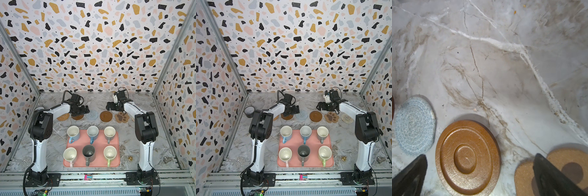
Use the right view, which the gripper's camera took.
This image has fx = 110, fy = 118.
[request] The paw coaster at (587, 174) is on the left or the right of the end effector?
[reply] right
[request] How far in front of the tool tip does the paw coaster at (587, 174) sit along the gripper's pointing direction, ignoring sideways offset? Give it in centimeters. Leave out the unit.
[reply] 1.0
